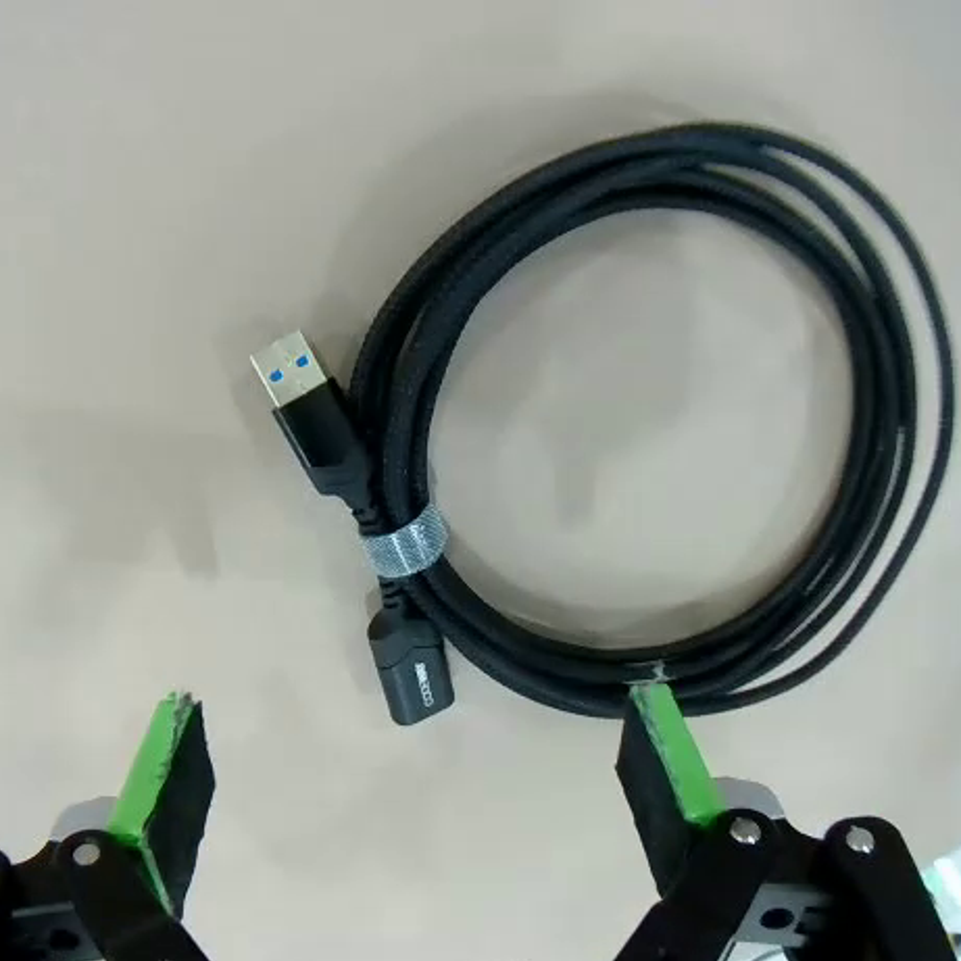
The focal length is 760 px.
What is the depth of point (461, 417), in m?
0.165
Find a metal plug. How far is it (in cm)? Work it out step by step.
Pixel: (297, 380)
Edge pixels: (260, 383), (313, 357)
Size in pixels = sqrt((313 - 260)^2 + (383 - 357)^2) = 59 px
Physical size: about 1.2 cm
Distance from the camera = focal length * physical size / size in pixels = 760 * 1.2 / 59 = 15.5 cm
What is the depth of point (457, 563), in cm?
18.2
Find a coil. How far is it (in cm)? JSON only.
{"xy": [688, 171], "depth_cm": 13.6}
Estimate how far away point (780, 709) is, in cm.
22.4
